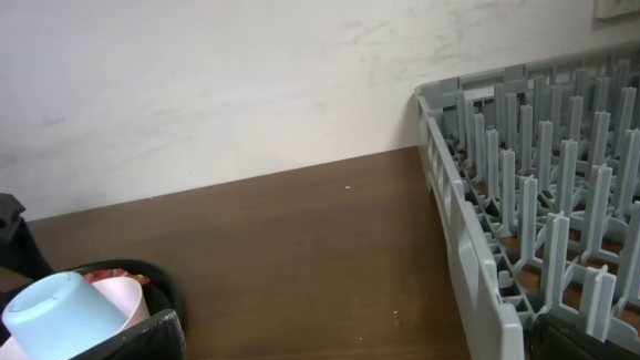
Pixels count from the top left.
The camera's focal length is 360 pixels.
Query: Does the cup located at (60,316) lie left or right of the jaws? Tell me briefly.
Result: From what I can see, left.
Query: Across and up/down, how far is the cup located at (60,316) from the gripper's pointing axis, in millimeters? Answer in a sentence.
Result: Go 237 millimetres to the left and 136 millimetres down.
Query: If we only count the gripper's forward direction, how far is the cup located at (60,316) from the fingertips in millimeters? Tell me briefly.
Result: The cup located at (60,316): 149 millimetres.
